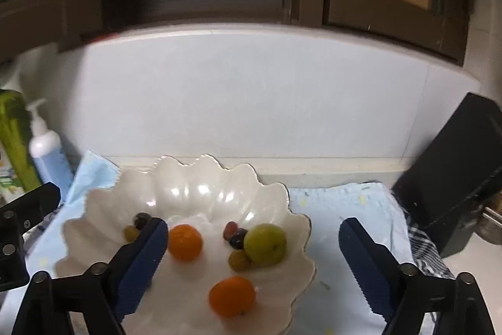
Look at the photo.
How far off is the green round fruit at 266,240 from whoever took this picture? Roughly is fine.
Approximately 0.24 meters
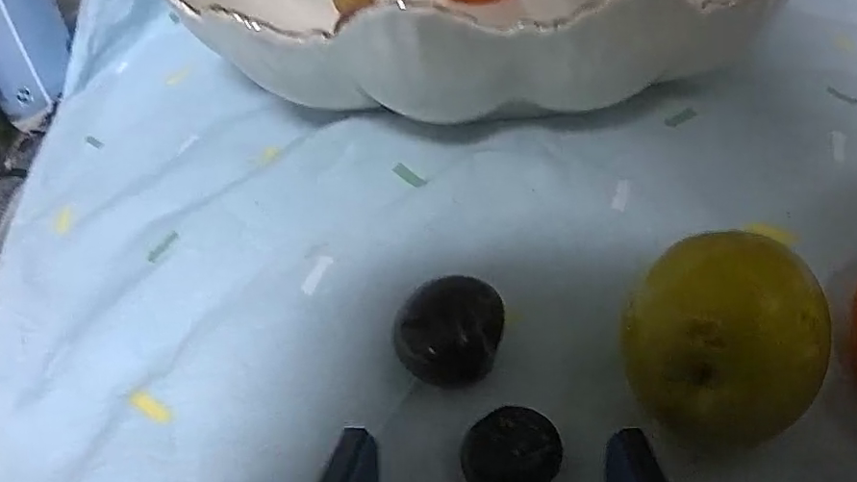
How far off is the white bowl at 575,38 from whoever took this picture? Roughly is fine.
Approximately 0.15 meters
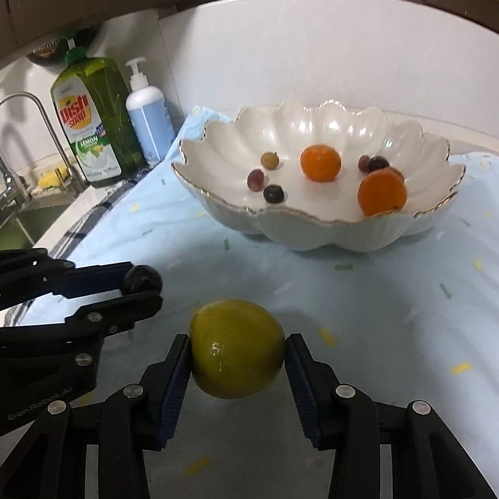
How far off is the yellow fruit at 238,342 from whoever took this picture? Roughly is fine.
Approximately 0.10 meters
